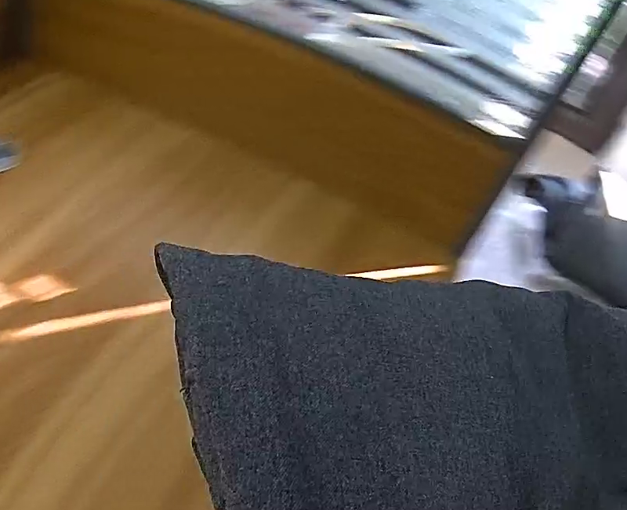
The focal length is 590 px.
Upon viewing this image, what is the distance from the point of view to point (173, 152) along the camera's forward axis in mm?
551

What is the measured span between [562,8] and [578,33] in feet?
0.083

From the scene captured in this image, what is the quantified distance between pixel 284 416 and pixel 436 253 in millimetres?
467

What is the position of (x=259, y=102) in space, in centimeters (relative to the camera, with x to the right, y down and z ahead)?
(-5.6, -14.7, 55.7)

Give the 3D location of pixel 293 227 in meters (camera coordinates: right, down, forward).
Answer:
(-0.018, -0.024, 0.516)

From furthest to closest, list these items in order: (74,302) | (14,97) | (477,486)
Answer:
(14,97) > (74,302) > (477,486)

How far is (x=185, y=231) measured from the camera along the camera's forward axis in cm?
47.2

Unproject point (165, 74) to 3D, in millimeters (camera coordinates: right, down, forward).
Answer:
(-158, -190, 582)

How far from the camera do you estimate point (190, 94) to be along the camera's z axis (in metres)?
0.580

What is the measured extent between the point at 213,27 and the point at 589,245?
0.456 m

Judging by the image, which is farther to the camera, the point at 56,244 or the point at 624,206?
the point at 624,206

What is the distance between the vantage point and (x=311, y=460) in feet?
0.315

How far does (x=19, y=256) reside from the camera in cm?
40.3

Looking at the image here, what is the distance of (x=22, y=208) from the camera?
0.441 m

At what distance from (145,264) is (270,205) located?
0.453 feet

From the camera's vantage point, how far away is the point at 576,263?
0.560 m

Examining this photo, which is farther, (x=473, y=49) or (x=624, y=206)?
(x=624, y=206)

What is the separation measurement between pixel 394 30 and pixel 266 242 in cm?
21.4

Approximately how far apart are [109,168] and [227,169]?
11.2 centimetres

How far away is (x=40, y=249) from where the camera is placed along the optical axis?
41.5 cm

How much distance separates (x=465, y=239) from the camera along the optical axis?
542 mm

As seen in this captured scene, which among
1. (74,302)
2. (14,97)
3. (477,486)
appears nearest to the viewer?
(477,486)
